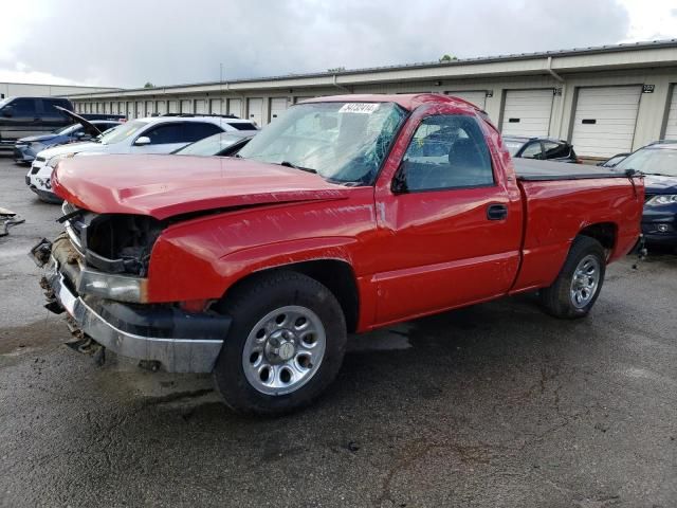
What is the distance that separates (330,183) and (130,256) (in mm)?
1226

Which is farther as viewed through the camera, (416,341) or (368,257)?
(416,341)

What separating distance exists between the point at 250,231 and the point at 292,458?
47.5 inches

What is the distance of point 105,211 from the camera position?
109 inches

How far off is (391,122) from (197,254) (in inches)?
66.3

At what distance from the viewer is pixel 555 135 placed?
17.7 meters

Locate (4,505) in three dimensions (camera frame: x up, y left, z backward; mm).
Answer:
(-1113, 1479, -2430)

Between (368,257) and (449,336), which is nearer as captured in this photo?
(368,257)

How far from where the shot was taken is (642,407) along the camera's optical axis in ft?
11.7

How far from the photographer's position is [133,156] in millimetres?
4062

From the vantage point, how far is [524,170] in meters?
4.82

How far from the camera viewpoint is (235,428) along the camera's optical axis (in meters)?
3.12

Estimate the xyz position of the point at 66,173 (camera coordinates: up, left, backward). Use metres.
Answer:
(0.51, 1.70, -3.43)

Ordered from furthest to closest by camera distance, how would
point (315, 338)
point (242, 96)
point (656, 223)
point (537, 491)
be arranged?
point (242, 96)
point (656, 223)
point (315, 338)
point (537, 491)

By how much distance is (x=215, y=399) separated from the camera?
11.3 ft

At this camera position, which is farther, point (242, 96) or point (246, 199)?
point (242, 96)

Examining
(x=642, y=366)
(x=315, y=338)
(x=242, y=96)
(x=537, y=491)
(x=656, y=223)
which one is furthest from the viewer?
(x=242, y=96)

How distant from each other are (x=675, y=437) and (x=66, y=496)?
3.31 metres

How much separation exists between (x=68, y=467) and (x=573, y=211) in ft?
13.6

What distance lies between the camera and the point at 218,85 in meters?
32.9

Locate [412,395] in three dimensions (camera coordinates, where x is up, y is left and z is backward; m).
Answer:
(-0.93, -0.48, -3.61)

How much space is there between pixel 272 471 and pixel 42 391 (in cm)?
168

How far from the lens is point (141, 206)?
8.71ft
